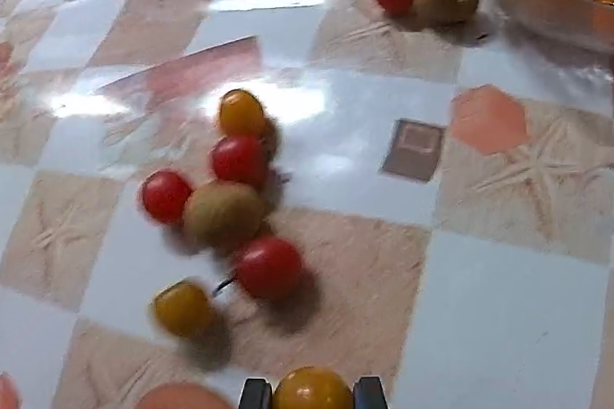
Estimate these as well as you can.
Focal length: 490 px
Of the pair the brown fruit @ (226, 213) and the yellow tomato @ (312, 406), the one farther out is the brown fruit.
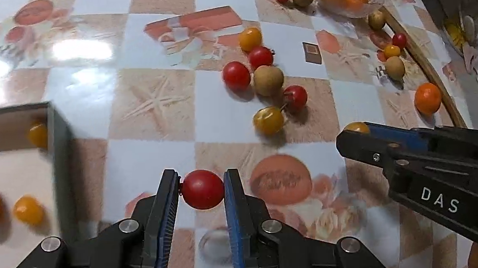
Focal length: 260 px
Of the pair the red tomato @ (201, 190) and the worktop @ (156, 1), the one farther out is the worktop.
